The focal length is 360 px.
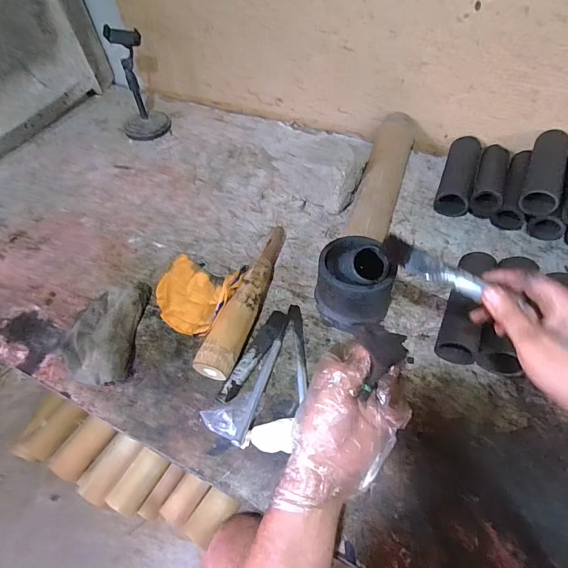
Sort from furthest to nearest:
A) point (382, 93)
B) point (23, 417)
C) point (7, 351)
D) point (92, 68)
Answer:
point (23, 417), point (92, 68), point (382, 93), point (7, 351)

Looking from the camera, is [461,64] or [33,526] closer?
[461,64]

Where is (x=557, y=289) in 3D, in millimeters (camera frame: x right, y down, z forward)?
(228, 4, 298)

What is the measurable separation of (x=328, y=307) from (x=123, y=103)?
0.84 metres

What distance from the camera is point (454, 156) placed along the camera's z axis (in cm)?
70.9

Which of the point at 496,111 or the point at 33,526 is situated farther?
the point at 33,526

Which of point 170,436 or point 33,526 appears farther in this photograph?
point 33,526

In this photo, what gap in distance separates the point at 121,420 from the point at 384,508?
33.4 centimetres

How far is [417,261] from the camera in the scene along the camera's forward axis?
0.36 metres

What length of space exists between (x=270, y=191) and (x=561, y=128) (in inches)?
21.18

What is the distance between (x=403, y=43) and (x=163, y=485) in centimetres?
105.0

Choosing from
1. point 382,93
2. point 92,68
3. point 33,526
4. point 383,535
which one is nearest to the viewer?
point 383,535

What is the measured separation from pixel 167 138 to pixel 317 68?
0.38 metres

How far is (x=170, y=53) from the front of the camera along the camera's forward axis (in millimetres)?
882

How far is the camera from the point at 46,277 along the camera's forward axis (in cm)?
61.2

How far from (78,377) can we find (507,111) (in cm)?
83.9

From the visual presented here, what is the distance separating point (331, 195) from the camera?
648mm

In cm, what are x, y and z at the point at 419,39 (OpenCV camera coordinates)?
(24.1, -43.5, 63.5)

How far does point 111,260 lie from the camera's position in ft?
2.09

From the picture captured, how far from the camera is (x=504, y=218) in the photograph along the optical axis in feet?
2.08

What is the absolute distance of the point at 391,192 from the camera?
635 mm

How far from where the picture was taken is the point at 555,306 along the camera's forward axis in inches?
11.54

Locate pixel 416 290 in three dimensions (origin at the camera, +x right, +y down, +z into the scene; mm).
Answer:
(212, 10, 572)
